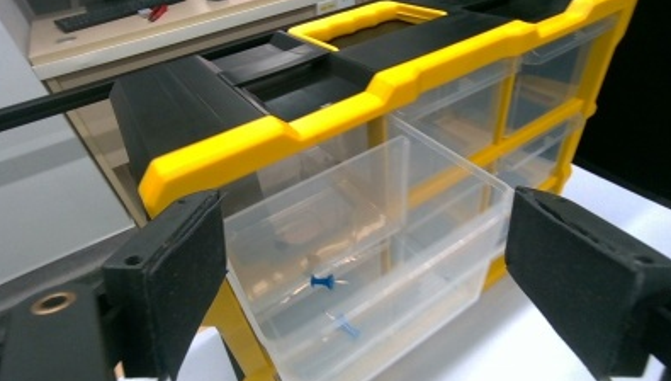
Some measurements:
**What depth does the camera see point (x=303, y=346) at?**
~11.3 cm

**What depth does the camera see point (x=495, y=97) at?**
~27.6 cm

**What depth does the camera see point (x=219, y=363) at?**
~41.2 cm

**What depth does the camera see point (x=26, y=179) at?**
~115.7 cm

